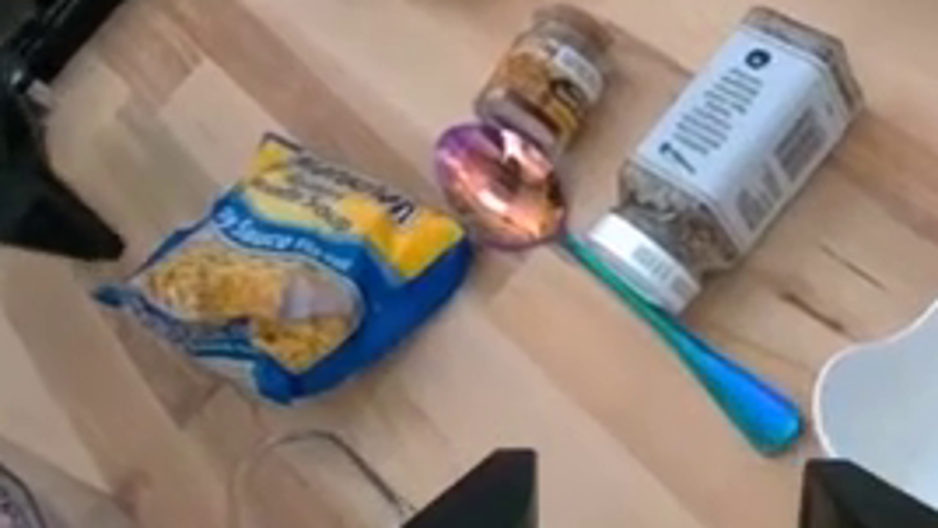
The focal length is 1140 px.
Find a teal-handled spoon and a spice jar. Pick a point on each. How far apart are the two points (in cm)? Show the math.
Teal-handled spoon: at (757, 407), depth ~ 38.7 cm
Spice jar: at (733, 148), depth ~ 39.0 cm
Gap in the image plane ~ 8.9 cm
Depth gap = 39.0 - 38.7 = 0.3 cm
Straight-line distance = sqrt(gap in the image plane**2 + depth gap**2) = sqrt(8.9**2 + 0.3**2) = 8.9 cm
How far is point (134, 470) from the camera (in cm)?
51.6
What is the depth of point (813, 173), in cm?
42.2
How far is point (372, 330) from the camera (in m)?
0.457
